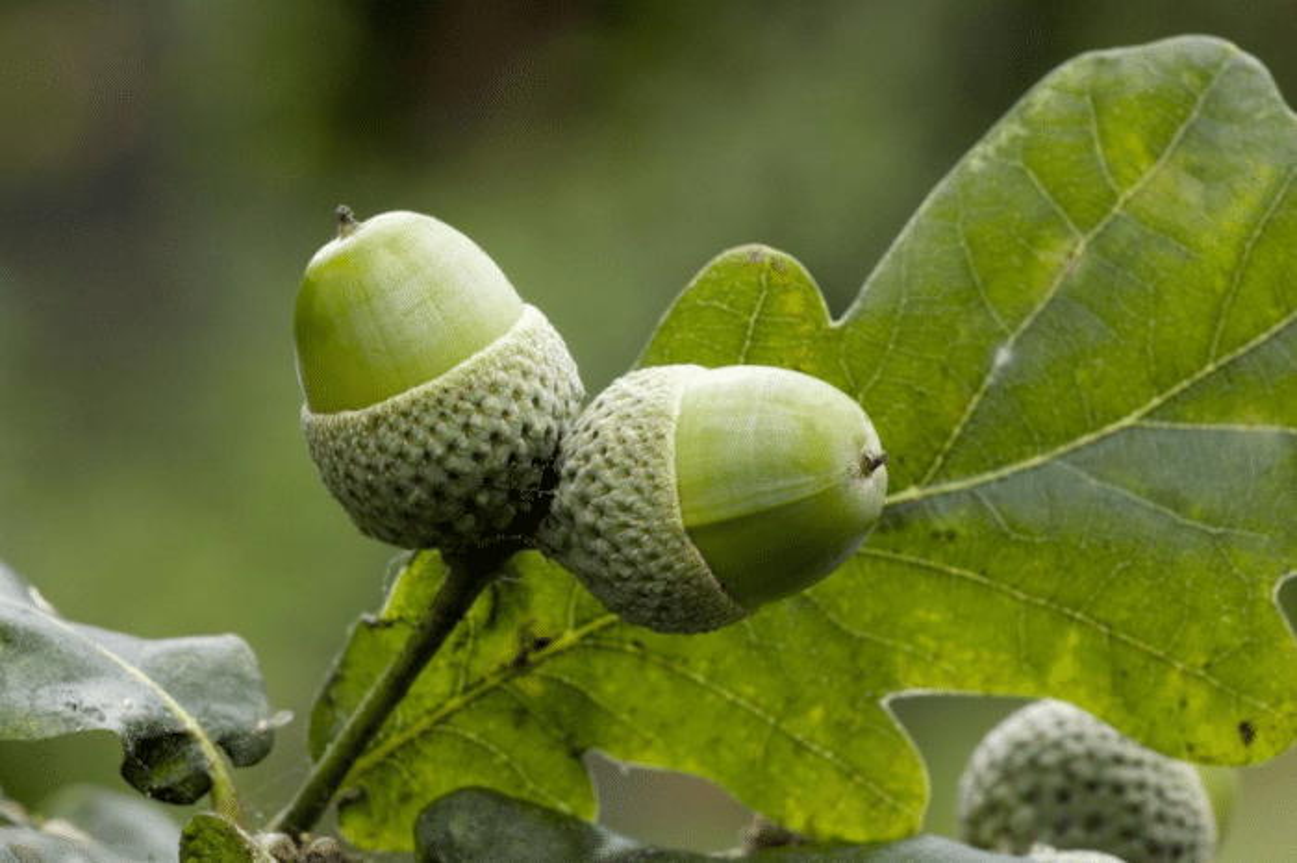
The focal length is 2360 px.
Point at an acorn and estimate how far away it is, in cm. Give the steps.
Position in the image: (712, 491)
Edges: (541, 532), (882, 454)
Span in the image = √((882 − 541)² + (532 − 454)²) = 350 px
Actual span ≈ 2.4 cm
Distance = focal length × actual span / span in the image = 2360 × 2.4 / 350 = 16.2 cm
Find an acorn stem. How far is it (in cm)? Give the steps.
Position in the image: (391, 684)
Edges: (284, 832), (510, 543)
Span in the image = √((510 − 284)² + (832 − 543)²) = 367 px
Actual span ≈ 2.8 cm
Distance = focal length × actual span / span in the image = 2360 × 2.8 / 367 = 18.0 cm
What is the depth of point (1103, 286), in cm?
18.7
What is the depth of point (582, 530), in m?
0.167
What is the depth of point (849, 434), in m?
0.162
